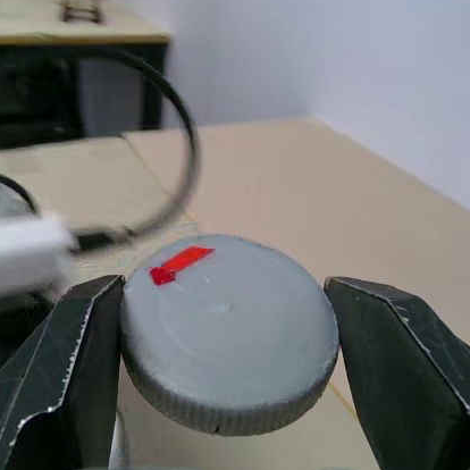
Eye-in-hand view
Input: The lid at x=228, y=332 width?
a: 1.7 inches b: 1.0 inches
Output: a: 1.7 inches
